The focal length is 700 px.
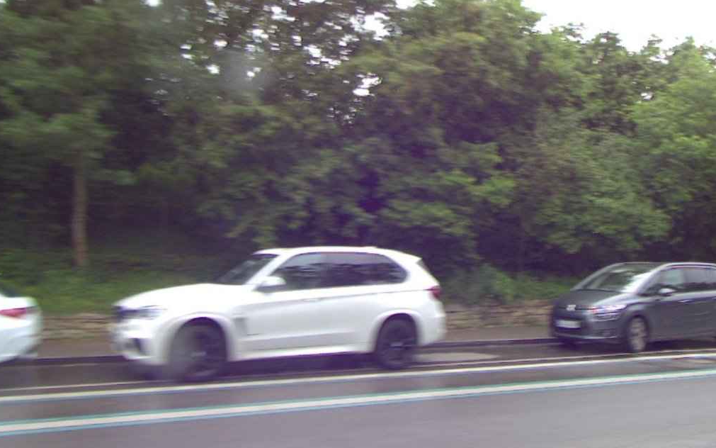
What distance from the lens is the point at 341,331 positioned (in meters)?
9.82

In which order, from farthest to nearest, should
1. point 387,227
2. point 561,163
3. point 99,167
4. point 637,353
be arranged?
point 561,163
point 387,227
point 99,167
point 637,353

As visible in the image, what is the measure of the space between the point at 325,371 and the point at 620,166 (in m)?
11.5

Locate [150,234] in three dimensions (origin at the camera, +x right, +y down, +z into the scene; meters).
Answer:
(-4.84, 0.26, 16.40)

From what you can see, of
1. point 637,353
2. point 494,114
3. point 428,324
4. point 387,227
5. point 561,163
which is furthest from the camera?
point 494,114

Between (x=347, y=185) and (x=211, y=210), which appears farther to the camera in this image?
(x=347, y=185)

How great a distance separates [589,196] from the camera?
17441 millimetres

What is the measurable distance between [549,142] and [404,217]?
195 inches

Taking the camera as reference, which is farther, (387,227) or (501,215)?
(501,215)

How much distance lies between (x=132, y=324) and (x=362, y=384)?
3.23 meters

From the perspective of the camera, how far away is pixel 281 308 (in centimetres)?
936

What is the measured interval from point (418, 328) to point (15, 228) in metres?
8.80

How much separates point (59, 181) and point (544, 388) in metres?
10.9

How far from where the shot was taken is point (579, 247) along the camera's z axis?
21.1 meters

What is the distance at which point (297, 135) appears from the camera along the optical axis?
15790 mm

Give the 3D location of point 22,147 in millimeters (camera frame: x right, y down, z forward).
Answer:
(-6658, -1438, 14070)

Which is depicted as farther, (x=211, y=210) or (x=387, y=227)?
(x=387, y=227)

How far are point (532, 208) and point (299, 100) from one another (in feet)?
21.7

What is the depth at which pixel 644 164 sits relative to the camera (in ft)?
59.9

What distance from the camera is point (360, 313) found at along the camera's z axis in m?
9.93

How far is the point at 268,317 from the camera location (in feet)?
30.5

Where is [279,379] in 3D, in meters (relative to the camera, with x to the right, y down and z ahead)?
(-1.05, 2.00, 9.27)

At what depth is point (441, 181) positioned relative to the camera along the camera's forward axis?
51.3 feet
